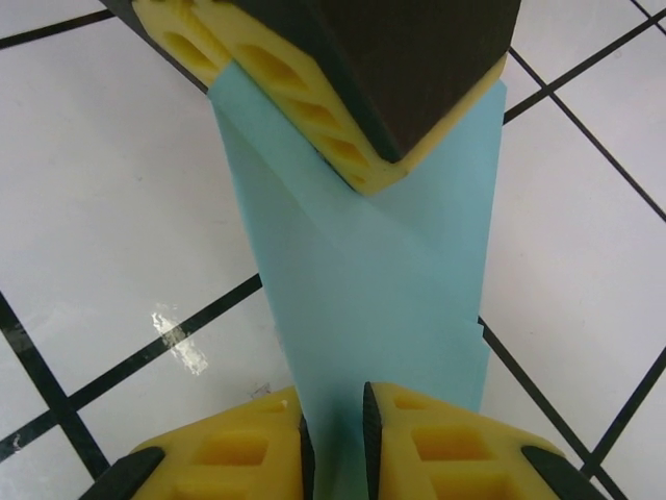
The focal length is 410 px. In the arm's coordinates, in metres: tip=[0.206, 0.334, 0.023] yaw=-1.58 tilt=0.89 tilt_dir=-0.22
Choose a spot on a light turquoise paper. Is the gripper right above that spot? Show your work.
Light turquoise paper: at (373, 278)
Spot straight below the gripper: (335, 407)
Error right in the image: about 0.010 m
Error up in the image: about 0.033 m
Image right, in the arm's axes = (cos(yaw), sin(yaw)) = (cos(-1.58), sin(-1.58)) = (-0.009, -1.000)
Image up, in the arm's axes = (-sin(yaw), cos(yaw)) = (1.000, -0.009)
Move = error right * image right + error up * image up = 0.010 * (-0.009, -1.000) + 0.033 * (1.000, -0.009) = (0.033, -0.010) m
Target = tip + move = (0.206, 0.334) + (0.033, -0.010) = (0.239, 0.324) m
Length of the move = sqrt(0.033^2 + (-0.010)^2) = 0.034 m
Lined up (within 0.02 m)? 0.034 >= 0.02, so no
